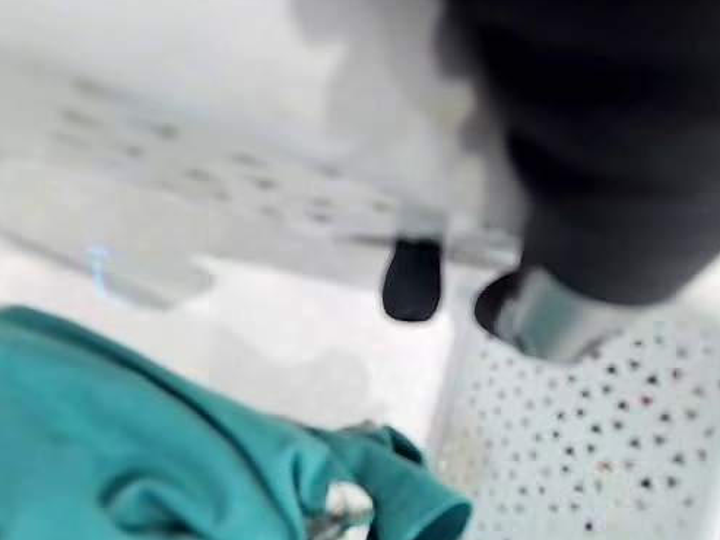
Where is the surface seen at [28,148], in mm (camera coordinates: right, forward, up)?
(-85, 123, 32)

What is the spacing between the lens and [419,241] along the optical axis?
10.6 centimetres

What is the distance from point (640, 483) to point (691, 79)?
0.714 ft

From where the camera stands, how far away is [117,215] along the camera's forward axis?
16.2 centimetres

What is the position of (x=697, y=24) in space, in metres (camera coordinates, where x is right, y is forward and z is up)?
(0.029, 0.035, 0.021)

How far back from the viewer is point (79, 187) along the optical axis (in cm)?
15.3

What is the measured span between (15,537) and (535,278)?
12.3 cm

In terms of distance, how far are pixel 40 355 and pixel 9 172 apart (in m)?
0.06

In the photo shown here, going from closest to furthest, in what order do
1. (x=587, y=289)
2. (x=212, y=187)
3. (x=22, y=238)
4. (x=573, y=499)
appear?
(x=587, y=289) → (x=212, y=187) → (x=22, y=238) → (x=573, y=499)

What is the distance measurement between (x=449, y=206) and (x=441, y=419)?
0.783 feet

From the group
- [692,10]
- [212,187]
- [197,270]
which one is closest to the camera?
[692,10]

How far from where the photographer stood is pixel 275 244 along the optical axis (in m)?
0.20

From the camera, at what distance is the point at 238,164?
0.08 meters

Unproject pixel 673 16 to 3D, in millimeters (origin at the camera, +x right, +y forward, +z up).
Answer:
(27, 35, 22)

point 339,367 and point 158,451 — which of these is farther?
point 339,367

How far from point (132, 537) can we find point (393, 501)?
0.09 meters

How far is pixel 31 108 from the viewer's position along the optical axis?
0.08 metres

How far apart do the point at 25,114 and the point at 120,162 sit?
0.03 metres

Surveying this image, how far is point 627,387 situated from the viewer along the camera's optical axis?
203mm

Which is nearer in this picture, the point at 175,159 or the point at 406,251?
the point at 175,159

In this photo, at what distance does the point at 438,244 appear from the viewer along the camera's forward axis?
0.339 ft

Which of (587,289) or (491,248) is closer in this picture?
(587,289)

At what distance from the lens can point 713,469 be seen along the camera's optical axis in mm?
173
